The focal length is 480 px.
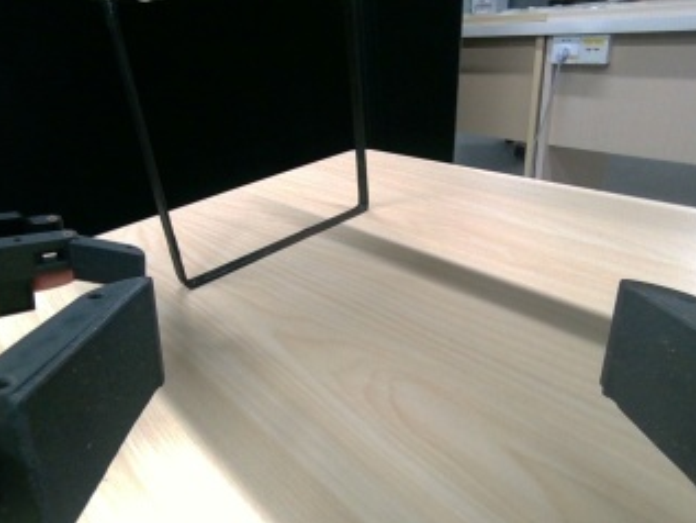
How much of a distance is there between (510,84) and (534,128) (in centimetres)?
17.6

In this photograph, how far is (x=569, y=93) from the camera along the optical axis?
156.1 centimetres

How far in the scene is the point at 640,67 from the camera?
4.586 feet

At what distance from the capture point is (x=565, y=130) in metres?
1.620

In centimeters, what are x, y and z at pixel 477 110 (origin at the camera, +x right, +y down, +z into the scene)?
(48.8, -56.7, 180.8)

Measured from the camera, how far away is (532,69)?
5.275 feet

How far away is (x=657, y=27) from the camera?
132.1 centimetres

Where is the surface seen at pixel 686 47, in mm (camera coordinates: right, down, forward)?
(918, -582, 1308)

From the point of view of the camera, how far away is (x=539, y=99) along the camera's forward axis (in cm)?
162.6

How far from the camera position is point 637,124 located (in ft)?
4.802

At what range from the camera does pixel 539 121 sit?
165.7 cm

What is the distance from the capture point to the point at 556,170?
177.0cm

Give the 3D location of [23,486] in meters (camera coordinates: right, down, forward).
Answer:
(-0.041, 0.029, 0.059)

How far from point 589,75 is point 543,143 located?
0.261 metres
